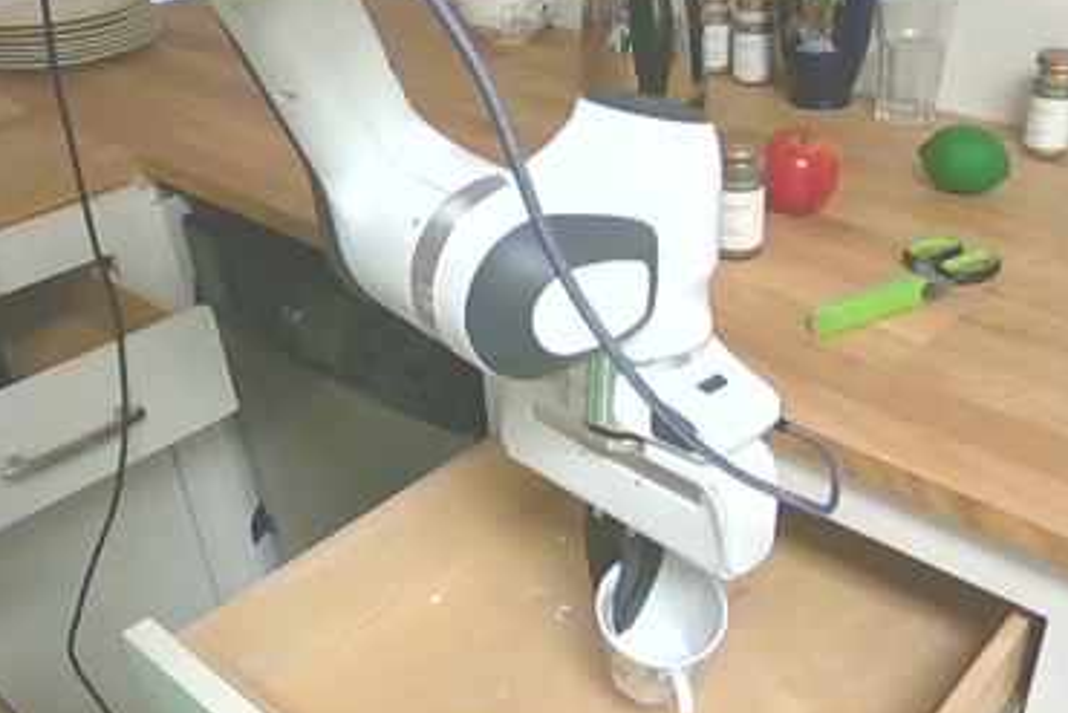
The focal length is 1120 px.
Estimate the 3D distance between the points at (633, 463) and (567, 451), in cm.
5.5
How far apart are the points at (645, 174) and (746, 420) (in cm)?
14.3
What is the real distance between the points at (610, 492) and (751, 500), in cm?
10.2
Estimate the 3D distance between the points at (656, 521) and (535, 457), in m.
0.104
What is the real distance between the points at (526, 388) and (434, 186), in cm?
18.3
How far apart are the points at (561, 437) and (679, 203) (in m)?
0.190
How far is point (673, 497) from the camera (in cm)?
64.2
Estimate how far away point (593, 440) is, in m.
0.680
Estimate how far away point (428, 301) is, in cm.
54.2
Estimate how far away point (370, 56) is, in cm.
54.8
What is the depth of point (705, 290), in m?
0.616
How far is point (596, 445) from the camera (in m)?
0.679
